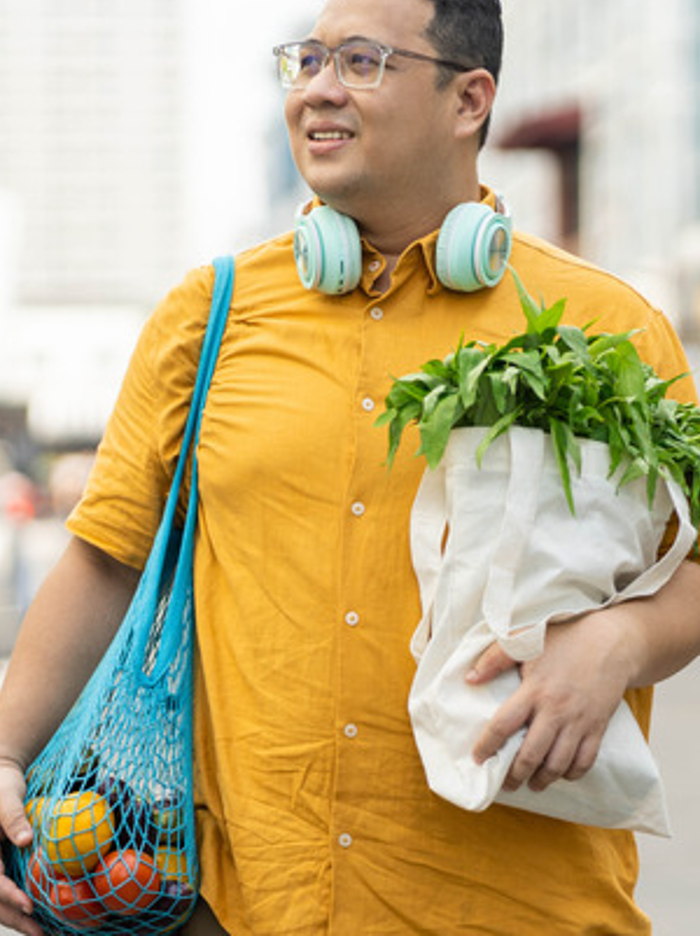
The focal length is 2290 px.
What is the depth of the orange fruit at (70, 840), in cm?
244.9
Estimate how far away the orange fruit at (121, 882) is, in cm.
245.1
